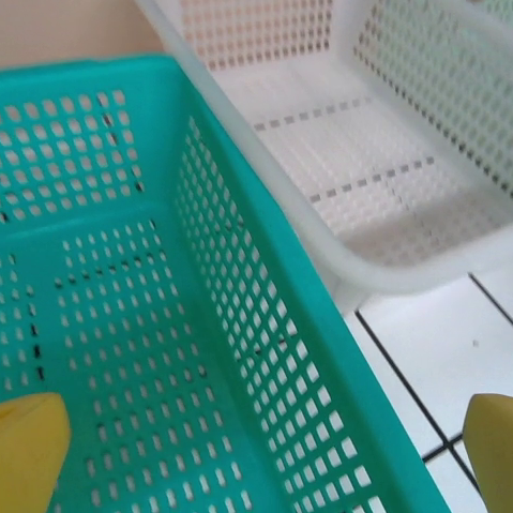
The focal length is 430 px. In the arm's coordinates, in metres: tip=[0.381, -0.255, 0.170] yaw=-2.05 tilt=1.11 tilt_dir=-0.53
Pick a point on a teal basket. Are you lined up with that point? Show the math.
Teal basket: at (114, 265)
Spot straight below the gripper: (232, 508)
Error right in the image ≈ -0.088 m
Error up in the image ≈ 0.146 m
Image right, in the arm's axes = (cos(yaw), sin(yaw)) = (cos(-2.05), sin(-2.05)) = (-0.461, -0.887)
Image up, in the arm's axes = (-sin(yaw), cos(yaw)) = (0.887, -0.461)
Move = error right × image right + error up × image up = -0.088 × (-0.461, -0.887) + 0.146 × (0.887, -0.461) = (0.170, 0.011) m
Goal = tip + move = (0.381, -0.255) + (0.170, 0.011) = (0.551, -0.244) m
Distance to move = √(0.170² + 0.011²) = 0.170 m
Lined up (within 0.02 m)? 0.170 ≥ 0.02, so no
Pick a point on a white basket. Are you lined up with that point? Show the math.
White basket: at (427, 147)
Spot straight below the gripper: (232, 508)
Error right in the image ≈ 0.173 m
Error up in the image ≈ 0.300 m
Image right, in the arm's axes = (cos(yaw), sin(yaw)) = (cos(-2.05), sin(-2.05)) = (-0.461, -0.887)
Image up, in the arm's axes = (-sin(yaw), cos(yaw)) = (0.887, -0.461)
Move = error right × image right + error up × image up = 0.173 × (-0.461, -0.887) + 0.300 × (0.887, -0.461) = (0.186, -0.292) m
Goal = tip + move = (0.381, -0.255) + (0.186, -0.292) = (0.567, -0.547) m
Distance to move = √(0.186² + (-0.292)²) = 0.346 m
Lined up (within 0.02 m)? 0.346 ≥ 0.02, so no
